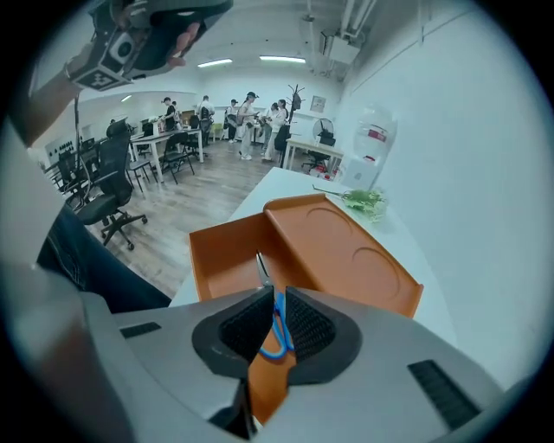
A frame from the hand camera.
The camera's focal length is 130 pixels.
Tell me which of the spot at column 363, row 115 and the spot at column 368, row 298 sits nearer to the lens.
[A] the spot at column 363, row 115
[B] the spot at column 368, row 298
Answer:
[B] the spot at column 368, row 298
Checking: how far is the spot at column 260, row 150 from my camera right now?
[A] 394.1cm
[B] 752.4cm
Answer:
[A] 394.1cm
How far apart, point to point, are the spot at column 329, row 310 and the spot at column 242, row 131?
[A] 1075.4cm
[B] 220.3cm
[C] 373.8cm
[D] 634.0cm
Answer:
[C] 373.8cm
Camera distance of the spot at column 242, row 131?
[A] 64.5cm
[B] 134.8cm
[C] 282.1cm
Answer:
[C] 282.1cm
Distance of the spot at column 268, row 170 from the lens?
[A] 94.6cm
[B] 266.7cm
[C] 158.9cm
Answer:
[B] 266.7cm
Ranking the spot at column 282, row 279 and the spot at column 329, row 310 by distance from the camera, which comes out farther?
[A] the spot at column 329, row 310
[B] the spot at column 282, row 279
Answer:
[B] the spot at column 282, row 279
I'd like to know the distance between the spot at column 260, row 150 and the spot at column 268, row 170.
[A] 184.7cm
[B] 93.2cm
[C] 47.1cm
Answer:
[A] 184.7cm
